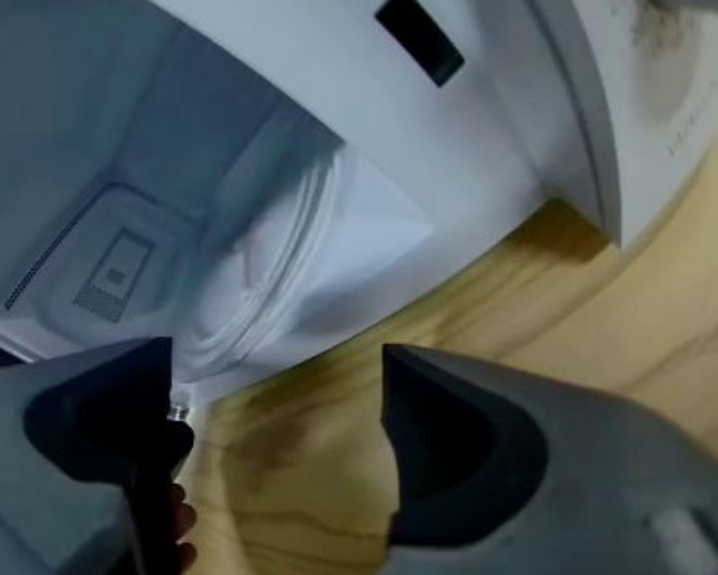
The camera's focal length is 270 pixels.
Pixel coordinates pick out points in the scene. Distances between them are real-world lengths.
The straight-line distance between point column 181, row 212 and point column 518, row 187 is forty-one centimetres.
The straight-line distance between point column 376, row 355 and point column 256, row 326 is eight centimetres.
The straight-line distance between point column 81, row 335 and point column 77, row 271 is eight centimetres.
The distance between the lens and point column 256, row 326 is seventeen centimetres.
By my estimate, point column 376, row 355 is sixteen centimetres from the camera.
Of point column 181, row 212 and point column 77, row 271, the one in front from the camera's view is point column 77, row 271.
